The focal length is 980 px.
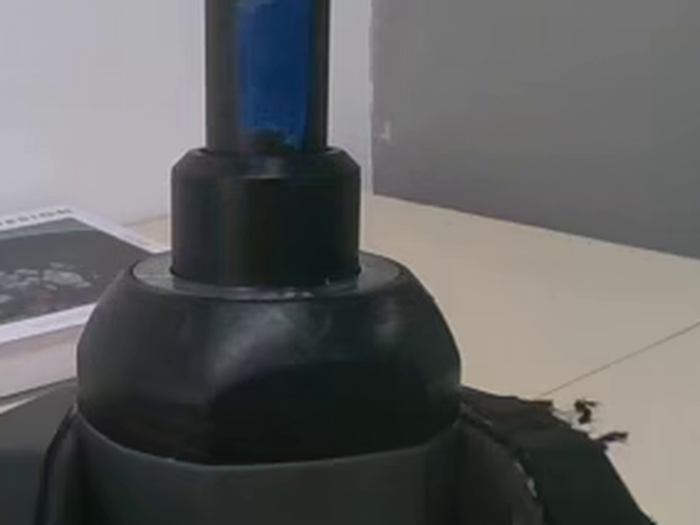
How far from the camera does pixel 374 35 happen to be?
85.1cm

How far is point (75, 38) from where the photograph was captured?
2.157 feet

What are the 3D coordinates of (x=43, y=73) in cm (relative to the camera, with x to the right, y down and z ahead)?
(-20.4, -12.8, 64.5)

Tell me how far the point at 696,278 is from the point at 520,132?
9.21 inches

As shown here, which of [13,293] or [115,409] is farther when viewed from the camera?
[13,293]

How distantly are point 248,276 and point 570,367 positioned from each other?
397mm

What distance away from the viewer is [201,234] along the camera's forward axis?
0.08m

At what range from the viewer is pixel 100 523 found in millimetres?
79

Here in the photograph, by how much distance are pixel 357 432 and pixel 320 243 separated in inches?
0.63

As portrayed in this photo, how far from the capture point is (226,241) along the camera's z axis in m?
0.08

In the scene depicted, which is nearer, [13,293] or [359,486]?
[359,486]

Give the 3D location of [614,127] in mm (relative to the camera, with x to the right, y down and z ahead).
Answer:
(181, -93, 736)

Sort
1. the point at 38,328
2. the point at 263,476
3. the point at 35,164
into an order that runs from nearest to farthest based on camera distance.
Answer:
the point at 263,476 < the point at 38,328 < the point at 35,164

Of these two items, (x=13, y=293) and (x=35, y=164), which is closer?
(x=13, y=293)

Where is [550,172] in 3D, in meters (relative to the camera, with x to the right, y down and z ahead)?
(0.146, -0.066, 0.777)

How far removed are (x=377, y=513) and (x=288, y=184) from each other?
0.088 ft

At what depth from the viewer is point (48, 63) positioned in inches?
25.46

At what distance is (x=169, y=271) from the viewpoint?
0.285 ft

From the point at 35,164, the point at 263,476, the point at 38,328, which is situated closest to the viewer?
the point at 263,476

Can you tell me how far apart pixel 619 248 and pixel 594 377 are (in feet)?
0.69

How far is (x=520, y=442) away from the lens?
80mm

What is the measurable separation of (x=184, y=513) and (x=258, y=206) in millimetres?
25

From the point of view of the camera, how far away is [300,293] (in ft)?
0.26
